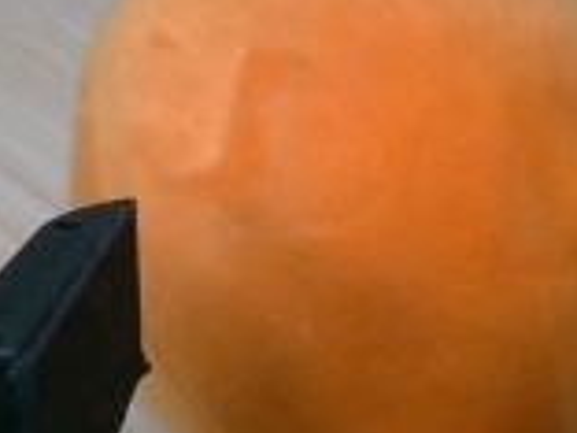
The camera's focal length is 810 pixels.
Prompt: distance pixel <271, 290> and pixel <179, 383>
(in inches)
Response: Estimated: 1.0 inches.

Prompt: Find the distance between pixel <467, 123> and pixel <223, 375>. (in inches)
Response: Straight line: 2.0 inches.

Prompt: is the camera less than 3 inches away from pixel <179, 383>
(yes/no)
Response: No

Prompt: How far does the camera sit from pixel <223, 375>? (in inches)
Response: Its depth is about 4.7 inches.

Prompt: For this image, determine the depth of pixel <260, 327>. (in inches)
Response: I'd estimate 4.6 inches.

